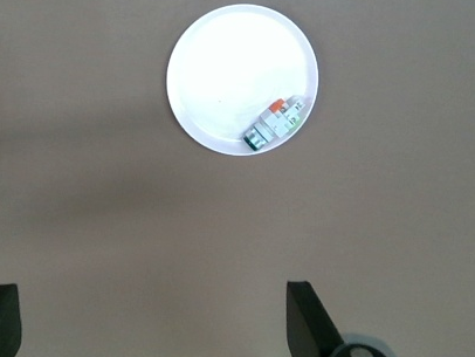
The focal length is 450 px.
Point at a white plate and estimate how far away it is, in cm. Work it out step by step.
Location: (243, 57)
Edges: (167, 80), (317, 80)
Apparent span = 317 - 167 = 150 px
Real span ~ 18.4 cm
Distance from the camera = focal length * real span / apparent span = 450 * 18.4 / 150 = 55.2 cm
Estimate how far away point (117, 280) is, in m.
0.624
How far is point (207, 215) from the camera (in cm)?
60.5
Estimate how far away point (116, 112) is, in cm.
58.1
